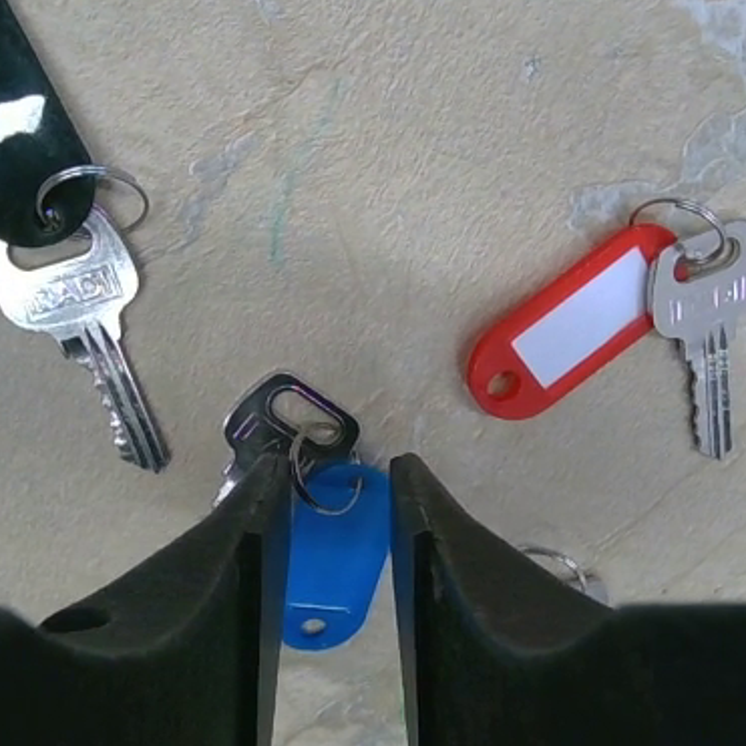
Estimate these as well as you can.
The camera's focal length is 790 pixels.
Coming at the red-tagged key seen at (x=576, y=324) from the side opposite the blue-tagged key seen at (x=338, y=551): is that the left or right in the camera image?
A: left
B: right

B

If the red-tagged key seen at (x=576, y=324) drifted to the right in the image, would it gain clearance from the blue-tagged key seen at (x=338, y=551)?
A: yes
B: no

A

